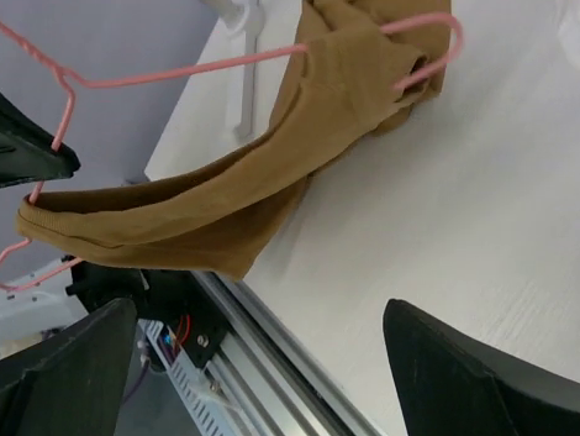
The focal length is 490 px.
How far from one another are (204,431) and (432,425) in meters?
0.480

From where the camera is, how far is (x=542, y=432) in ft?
0.216

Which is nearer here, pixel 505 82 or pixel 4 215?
pixel 505 82

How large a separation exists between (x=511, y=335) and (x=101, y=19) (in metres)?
0.673

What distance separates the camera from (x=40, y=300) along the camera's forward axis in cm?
48.7

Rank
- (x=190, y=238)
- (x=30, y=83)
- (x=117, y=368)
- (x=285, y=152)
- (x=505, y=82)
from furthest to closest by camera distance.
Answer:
(x=30, y=83), (x=505, y=82), (x=190, y=238), (x=285, y=152), (x=117, y=368)

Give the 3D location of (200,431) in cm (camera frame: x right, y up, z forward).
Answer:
(-10.2, -24.3, 53.1)

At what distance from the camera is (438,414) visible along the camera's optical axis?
0.103 meters

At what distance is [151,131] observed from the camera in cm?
82.0

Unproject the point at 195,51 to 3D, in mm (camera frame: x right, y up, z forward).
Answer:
(-155, 272, 798)

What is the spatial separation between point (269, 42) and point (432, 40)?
0.258 meters

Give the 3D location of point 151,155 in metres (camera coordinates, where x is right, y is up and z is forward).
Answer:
(-0.243, 0.109, 0.839)

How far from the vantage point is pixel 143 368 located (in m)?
0.634

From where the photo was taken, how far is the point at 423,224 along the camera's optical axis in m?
0.414

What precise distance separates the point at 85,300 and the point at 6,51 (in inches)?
15.53

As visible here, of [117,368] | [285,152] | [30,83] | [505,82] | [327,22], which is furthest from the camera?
[30,83]

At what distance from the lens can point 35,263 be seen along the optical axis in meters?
0.804

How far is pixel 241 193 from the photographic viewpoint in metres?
0.335

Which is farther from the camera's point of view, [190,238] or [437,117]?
[437,117]

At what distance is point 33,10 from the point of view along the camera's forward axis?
0.651m

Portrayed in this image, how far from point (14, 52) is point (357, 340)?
606mm

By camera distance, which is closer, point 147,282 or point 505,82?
point 505,82

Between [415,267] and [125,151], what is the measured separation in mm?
578
